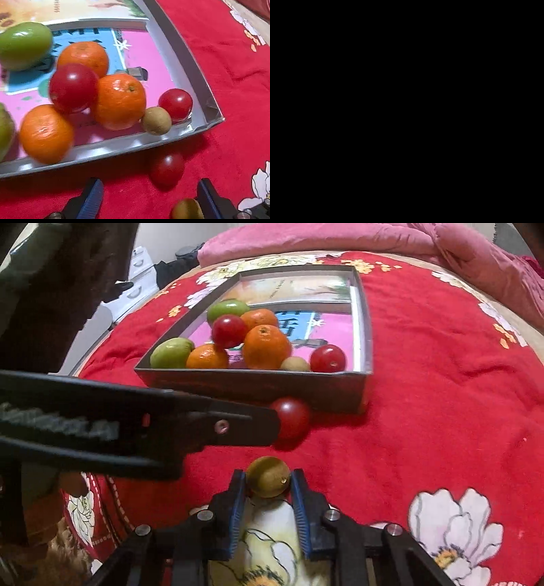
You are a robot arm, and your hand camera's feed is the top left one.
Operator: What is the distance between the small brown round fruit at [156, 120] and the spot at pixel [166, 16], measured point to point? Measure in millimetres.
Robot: 143 mm
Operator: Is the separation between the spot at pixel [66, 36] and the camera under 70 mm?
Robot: No
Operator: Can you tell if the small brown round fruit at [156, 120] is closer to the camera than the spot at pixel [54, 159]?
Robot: No
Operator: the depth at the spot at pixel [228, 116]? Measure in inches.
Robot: 7.4 in
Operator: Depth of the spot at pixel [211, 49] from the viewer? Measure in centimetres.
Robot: 24.0 cm
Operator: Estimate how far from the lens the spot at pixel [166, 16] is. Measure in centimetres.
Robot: 20.2 cm
